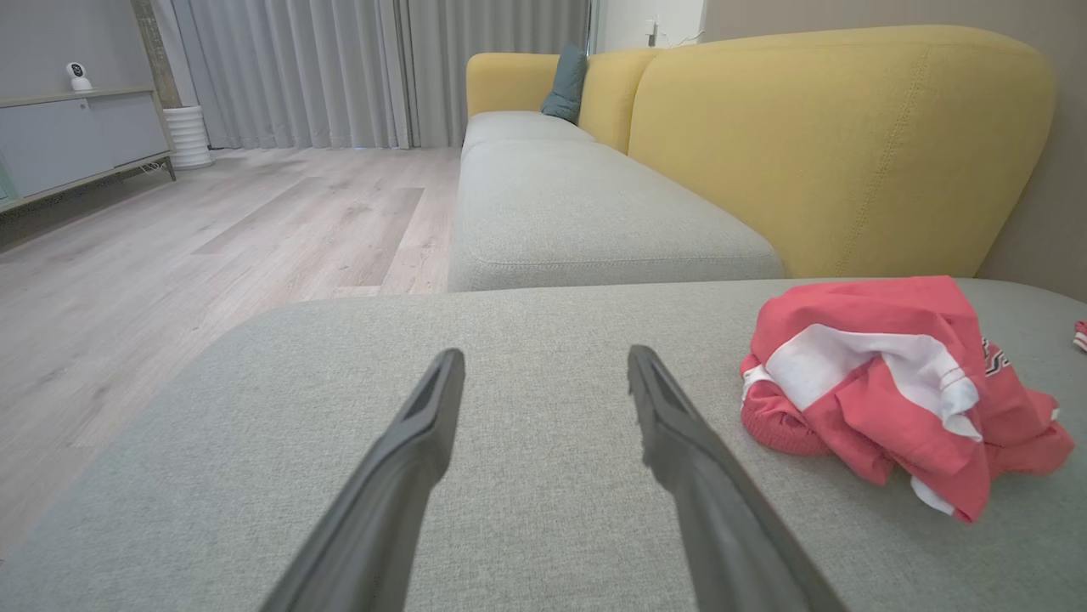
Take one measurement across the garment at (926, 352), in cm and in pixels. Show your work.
Actual size: about 12.1 cm
Edges: (876, 483), (954, 281)
Size in the image = sqrt((954 - 876)^2 + (483 - 281)^2) = 217 px
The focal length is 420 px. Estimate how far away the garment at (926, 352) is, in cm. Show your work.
Distance from the camera = focal length * actual size / size in the image = 420 * 12.1 / 217 = 23.4 cm
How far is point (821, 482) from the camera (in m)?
0.239
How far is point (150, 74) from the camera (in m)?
2.433
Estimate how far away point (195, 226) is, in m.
1.687
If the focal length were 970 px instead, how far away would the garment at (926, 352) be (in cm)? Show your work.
Distance from the camera = focal length * actual size / size in the image = 970 * 12.1 / 217 = 54.1 cm
